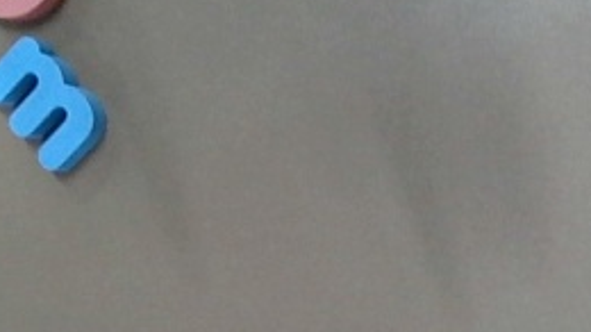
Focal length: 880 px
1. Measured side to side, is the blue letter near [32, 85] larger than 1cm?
yes
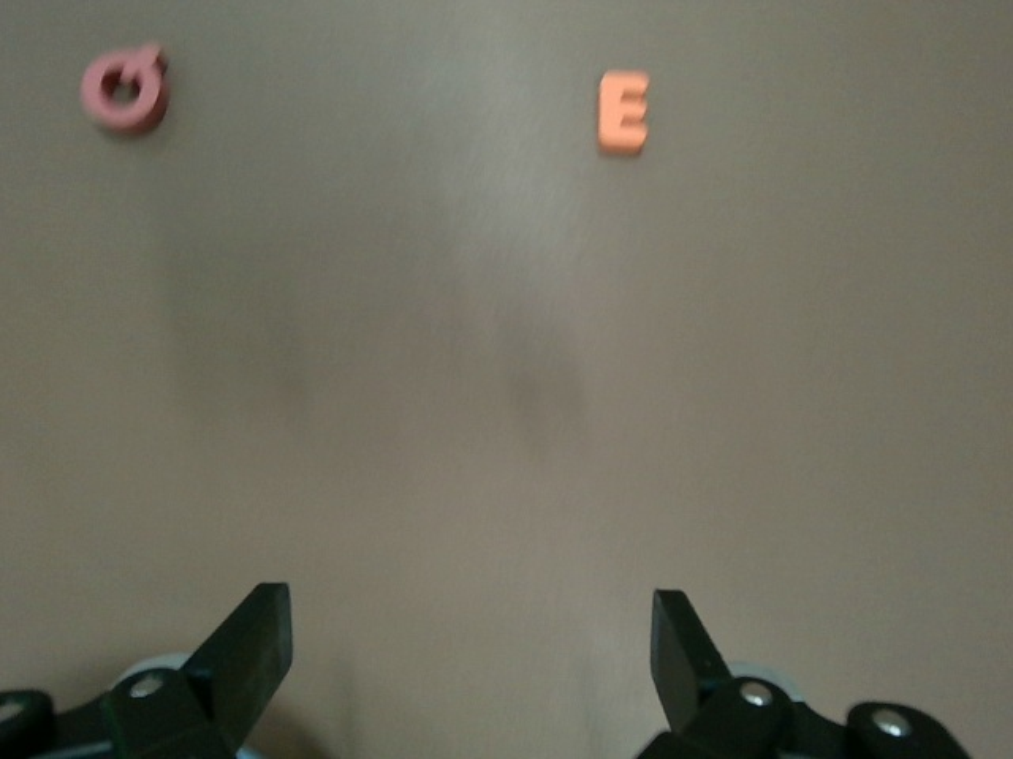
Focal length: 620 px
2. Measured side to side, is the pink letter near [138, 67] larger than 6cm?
no
